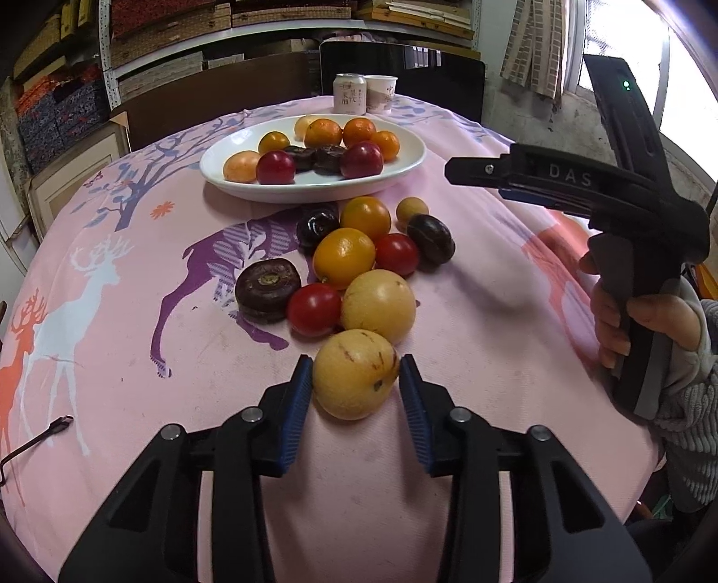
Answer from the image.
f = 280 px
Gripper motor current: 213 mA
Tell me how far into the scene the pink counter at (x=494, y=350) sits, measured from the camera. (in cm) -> 14.8
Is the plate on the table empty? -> No, it has fruit on it.
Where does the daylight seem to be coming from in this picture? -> It comes from the bright window at the upper right.
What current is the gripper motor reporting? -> The gripper motor is reporting 213 mA.
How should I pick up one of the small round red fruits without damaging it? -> Grip it gently, without squeezing.
